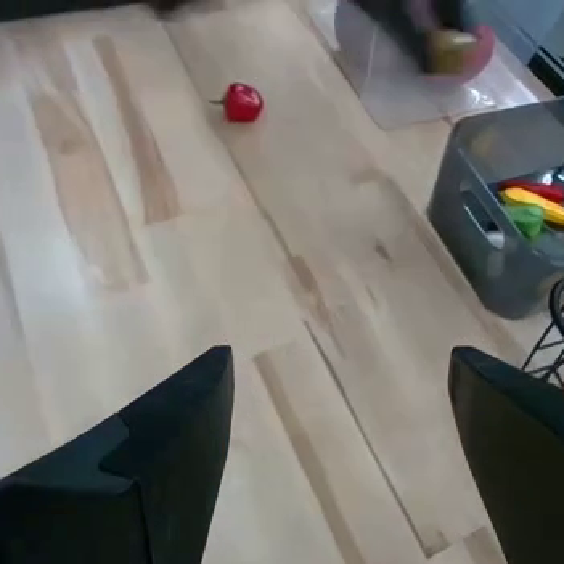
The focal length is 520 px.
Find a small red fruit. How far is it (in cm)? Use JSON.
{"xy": [241, 103], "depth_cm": 45.1}
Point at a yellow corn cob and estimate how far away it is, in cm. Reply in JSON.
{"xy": [518, 195], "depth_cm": 43.3}
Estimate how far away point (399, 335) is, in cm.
37.3
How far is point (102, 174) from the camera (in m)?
0.416
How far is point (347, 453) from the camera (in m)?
0.325
